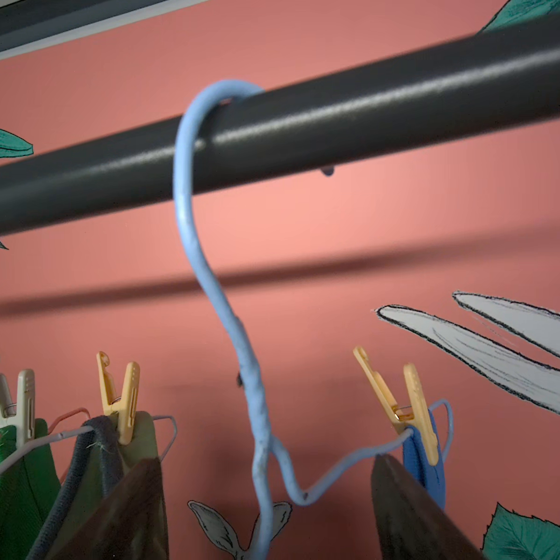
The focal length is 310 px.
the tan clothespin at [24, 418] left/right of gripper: Left
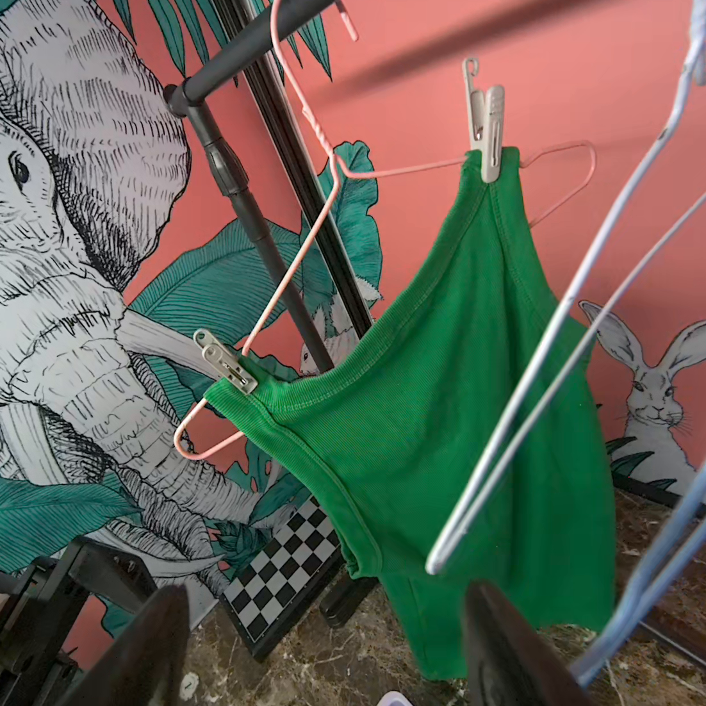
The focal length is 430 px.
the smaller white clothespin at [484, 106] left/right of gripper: Right
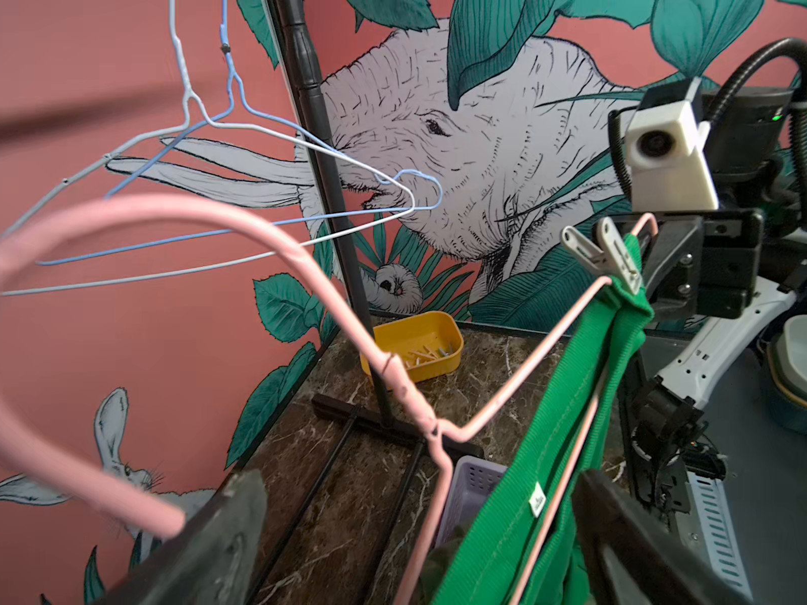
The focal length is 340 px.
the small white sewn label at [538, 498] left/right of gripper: Right
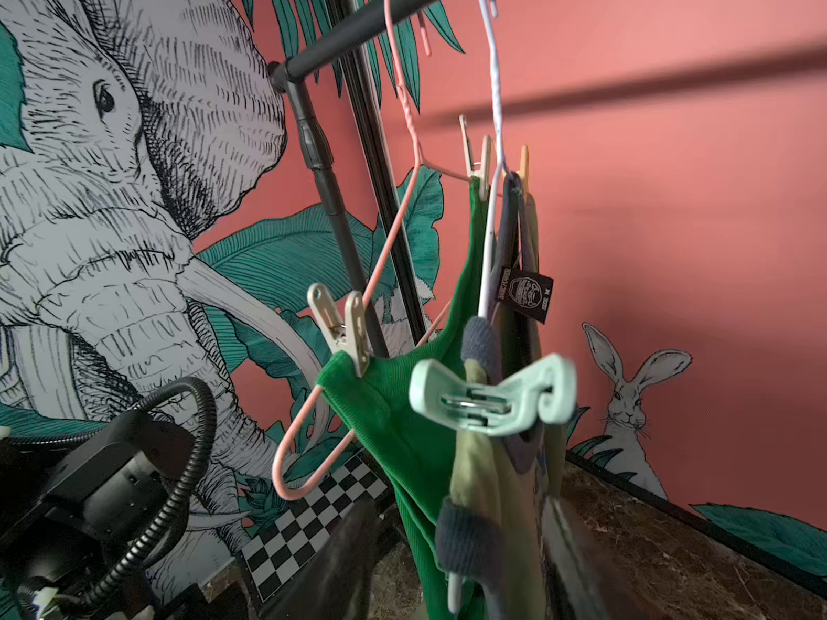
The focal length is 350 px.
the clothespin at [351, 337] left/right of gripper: Left
